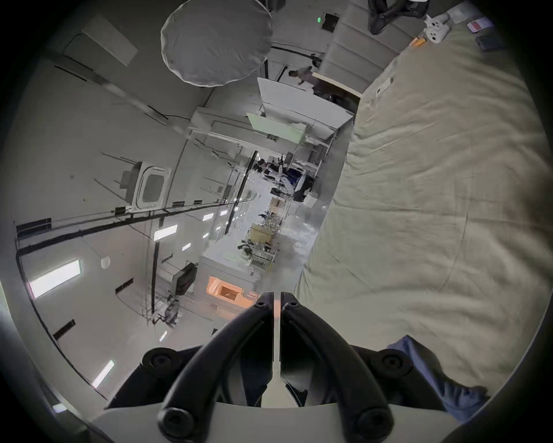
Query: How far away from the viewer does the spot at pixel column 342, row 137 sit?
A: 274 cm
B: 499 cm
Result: A
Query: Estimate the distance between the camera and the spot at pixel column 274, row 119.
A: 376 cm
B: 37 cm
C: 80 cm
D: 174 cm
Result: A
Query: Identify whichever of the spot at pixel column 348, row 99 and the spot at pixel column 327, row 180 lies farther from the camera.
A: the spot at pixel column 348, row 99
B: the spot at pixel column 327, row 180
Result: A
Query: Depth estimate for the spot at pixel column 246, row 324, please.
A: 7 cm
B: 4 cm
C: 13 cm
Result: A
